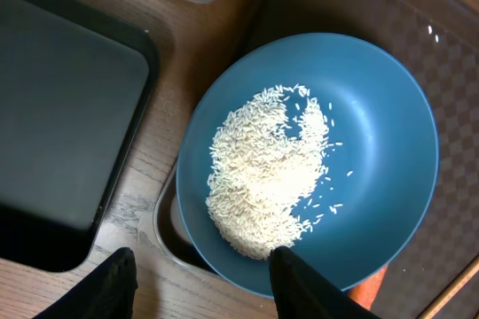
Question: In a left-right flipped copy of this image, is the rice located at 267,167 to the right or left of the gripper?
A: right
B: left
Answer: B

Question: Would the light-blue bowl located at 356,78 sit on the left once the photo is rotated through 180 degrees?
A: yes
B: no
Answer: A

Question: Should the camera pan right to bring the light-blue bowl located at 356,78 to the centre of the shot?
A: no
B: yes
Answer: B

